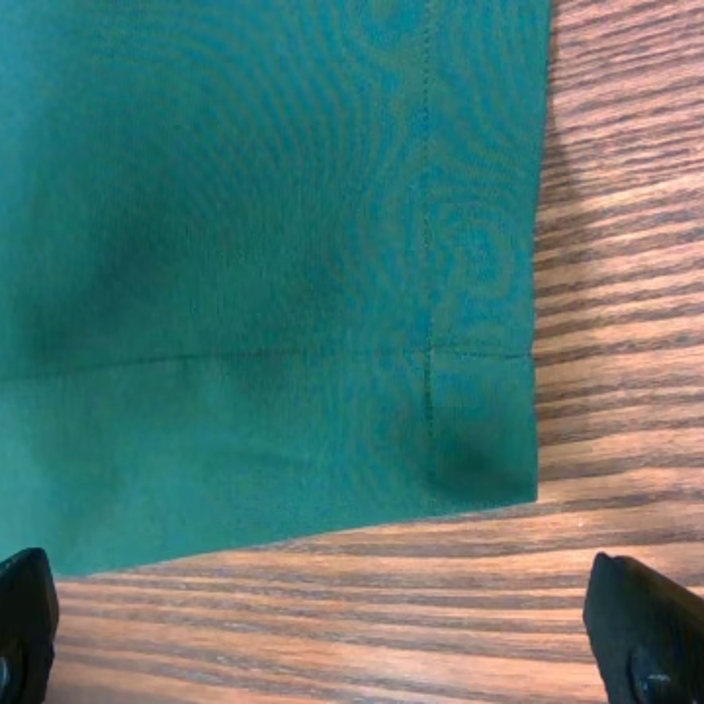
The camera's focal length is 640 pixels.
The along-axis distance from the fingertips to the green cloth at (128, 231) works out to 0.076 m.
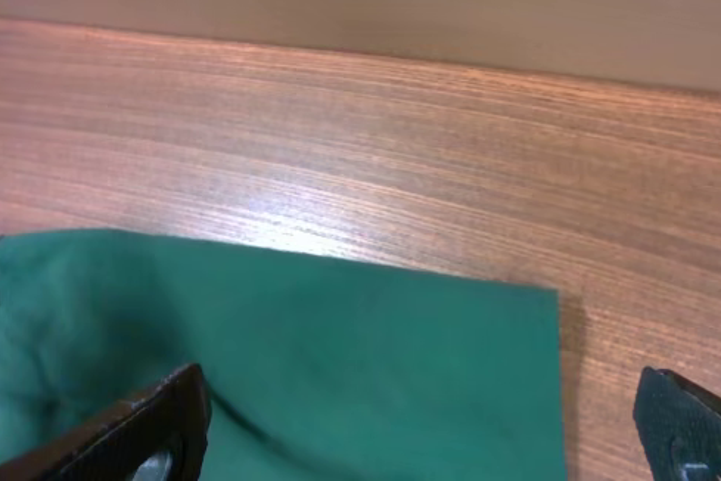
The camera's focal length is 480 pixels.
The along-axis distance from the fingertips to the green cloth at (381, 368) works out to 0.146 m.
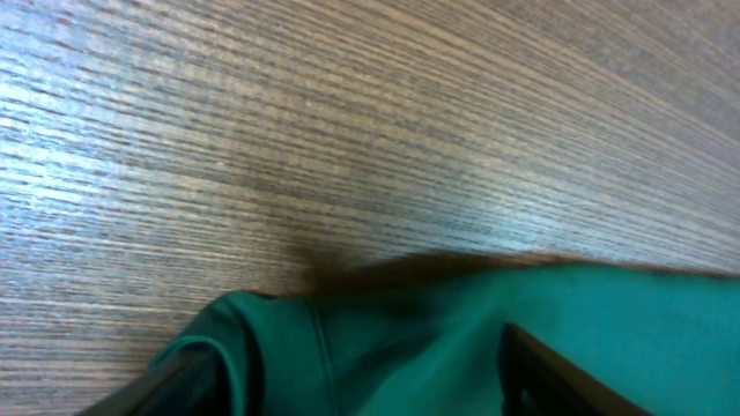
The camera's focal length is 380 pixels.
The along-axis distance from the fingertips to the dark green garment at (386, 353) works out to 0.012 m.
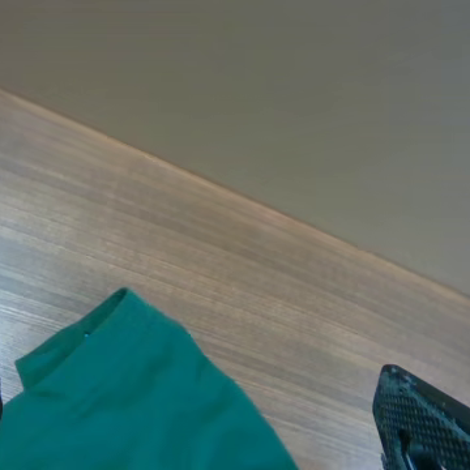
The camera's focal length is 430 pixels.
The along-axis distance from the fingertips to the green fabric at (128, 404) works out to 0.225 m.
